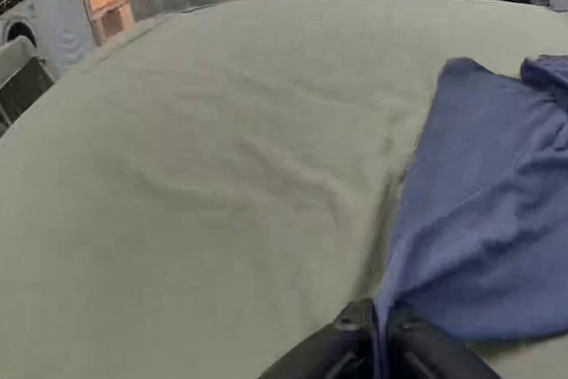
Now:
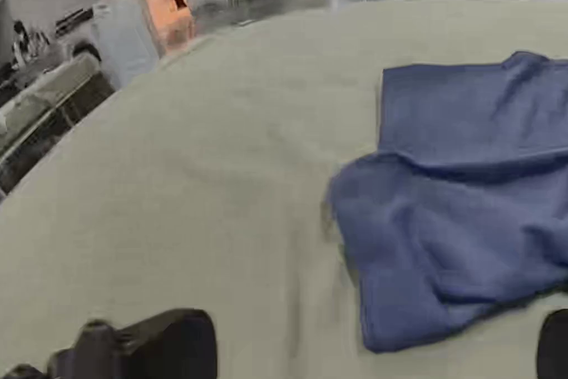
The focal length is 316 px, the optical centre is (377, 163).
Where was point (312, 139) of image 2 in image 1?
[291, 157]
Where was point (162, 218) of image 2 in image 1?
[137, 250]
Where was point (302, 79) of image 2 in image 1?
[266, 83]
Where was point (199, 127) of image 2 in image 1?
[158, 135]
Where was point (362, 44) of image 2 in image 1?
[324, 45]
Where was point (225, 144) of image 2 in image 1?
[193, 159]
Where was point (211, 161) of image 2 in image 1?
[180, 179]
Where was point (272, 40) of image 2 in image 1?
[225, 32]
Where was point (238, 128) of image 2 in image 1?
[204, 139]
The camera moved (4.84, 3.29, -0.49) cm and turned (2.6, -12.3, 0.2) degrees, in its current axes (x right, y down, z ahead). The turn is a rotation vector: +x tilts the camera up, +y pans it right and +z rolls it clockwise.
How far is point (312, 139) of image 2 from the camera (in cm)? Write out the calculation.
Match in image 1: (291, 157)
Lens distortion: small
Without the rotation = (291, 157) rotated by (-2.6, 12.3, -0.2) degrees = (361, 172)
Disparity in x = 361 - 312 = 49 px
Pixels from centre = 361 - 377 = -16 px
Depth = (focal length · move right - pixels from centre · move ahead) / disparity = (316 · 4.84 - (-16) · (-0.49)) / 49 = (1529.44 - 7.84) / 49 = 1521.6 / 49 = 31.1 cm
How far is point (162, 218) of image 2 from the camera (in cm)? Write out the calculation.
Match in image 1: (137, 250)
Lens distortion: too large to triangulate
Depth ≈ 25.2 cm
